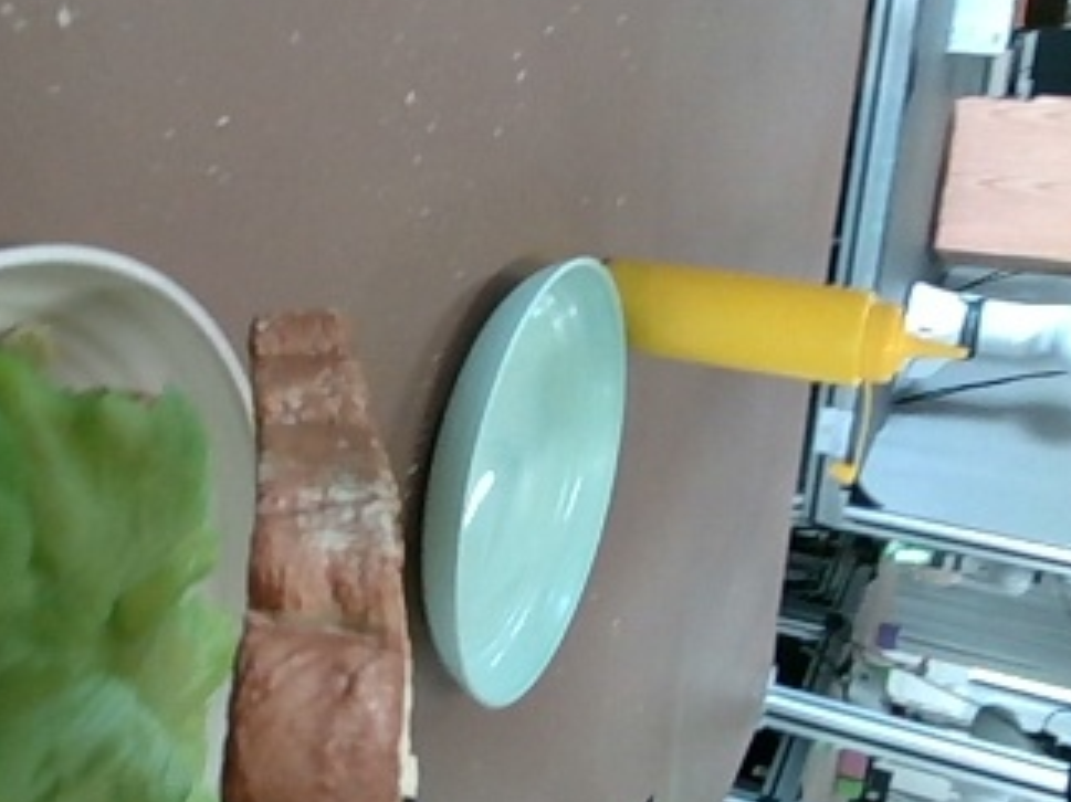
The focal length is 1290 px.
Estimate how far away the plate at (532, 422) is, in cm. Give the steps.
Real size ~ 18.7 cm
Edges: (469, 689), (576, 258)
Size in pixels = sqrt((576 - 469)**2 + (689 - 258)**2) = 444 px
Depth = focal length * real size / size in pixels = 1290 * 18.7 / 444 = 54.3 cm
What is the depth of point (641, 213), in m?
0.717
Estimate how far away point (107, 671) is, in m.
0.279
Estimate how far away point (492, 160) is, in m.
0.509
